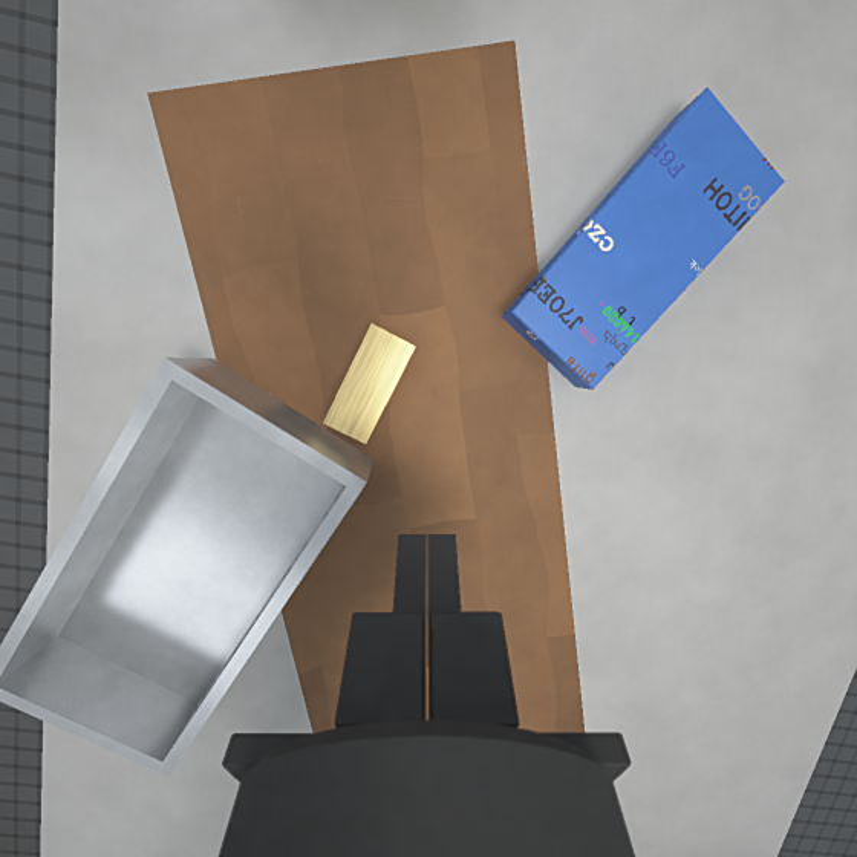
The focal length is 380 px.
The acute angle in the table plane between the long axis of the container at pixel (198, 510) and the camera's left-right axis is 56°.
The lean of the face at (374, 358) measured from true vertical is 90°.
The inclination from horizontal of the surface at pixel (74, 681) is 90°.
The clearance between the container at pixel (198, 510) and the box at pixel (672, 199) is 12.0cm.
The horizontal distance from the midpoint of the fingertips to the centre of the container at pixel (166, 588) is 14.8cm.
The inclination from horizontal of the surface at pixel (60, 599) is 90°.
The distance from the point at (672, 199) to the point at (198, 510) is 32.7cm.
